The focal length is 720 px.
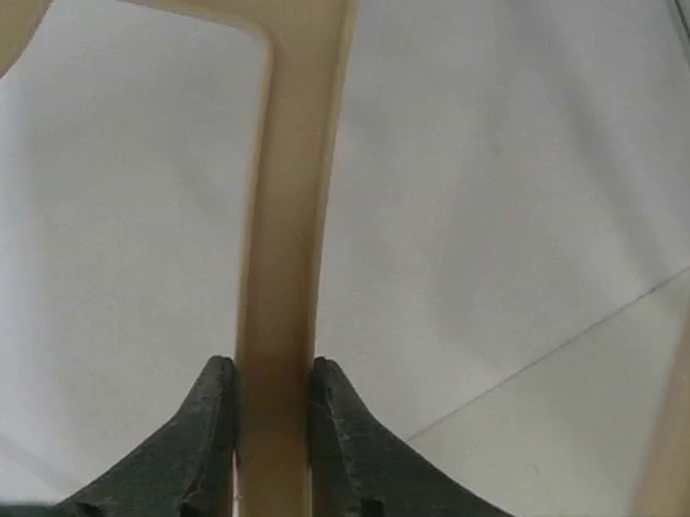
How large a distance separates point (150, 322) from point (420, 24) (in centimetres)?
29.2

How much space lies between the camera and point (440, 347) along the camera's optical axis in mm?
621

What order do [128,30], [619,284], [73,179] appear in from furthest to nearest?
[619,284] > [73,179] > [128,30]

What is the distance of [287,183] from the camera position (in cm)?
13.0

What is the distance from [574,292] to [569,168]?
120 millimetres

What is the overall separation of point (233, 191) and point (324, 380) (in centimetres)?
39.1

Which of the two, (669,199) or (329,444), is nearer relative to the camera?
(329,444)

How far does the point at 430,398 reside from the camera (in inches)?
25.62

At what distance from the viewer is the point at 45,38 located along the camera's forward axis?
429mm

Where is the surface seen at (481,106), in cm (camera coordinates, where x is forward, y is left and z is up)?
(51.2, -9.4, 10.5)

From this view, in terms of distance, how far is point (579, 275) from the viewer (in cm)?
61.1

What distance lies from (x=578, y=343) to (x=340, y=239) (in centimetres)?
24.7

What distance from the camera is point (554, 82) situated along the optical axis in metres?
0.51

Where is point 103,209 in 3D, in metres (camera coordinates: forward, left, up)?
(0.491, 0.170, 0.034)

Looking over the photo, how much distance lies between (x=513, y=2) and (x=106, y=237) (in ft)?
1.04

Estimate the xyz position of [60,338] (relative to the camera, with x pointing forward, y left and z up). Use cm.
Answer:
(53.5, 22.1, -6.2)

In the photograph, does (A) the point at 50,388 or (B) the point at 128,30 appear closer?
(B) the point at 128,30

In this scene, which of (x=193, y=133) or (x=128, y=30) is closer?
(x=128, y=30)

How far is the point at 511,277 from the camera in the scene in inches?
23.50

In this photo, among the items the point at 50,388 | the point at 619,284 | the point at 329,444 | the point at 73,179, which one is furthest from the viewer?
the point at 619,284

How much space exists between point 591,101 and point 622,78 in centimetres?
2.6

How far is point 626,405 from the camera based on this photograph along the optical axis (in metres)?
0.58

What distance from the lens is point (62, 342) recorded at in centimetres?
53.6
